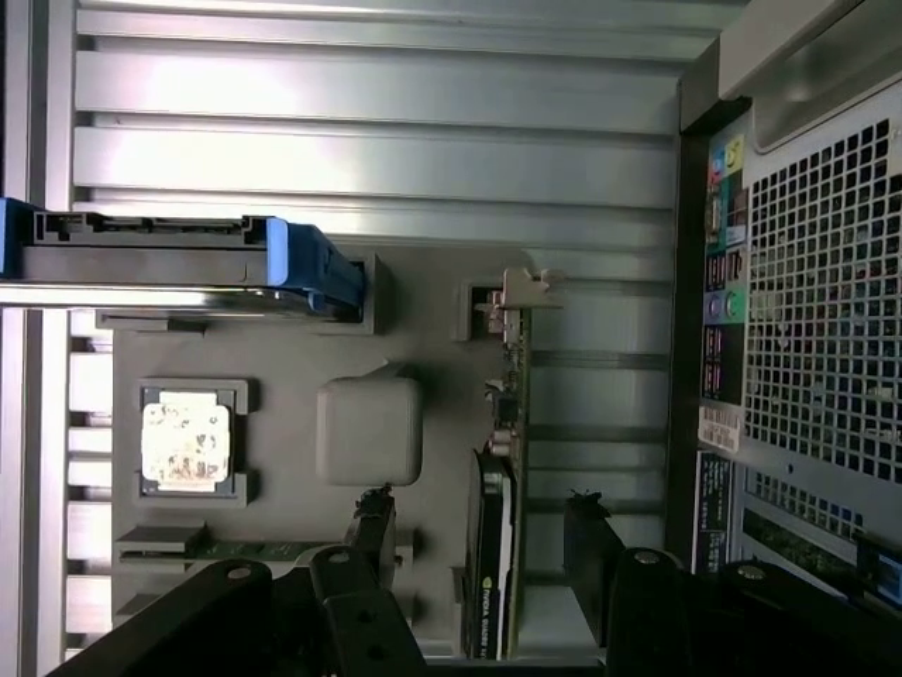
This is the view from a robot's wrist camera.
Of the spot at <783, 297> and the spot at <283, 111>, the spot at <783, 297> is higher.
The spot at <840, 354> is eleven centimetres above the table.
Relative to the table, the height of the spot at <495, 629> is eight centimetres.
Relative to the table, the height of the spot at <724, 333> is four centimetres.
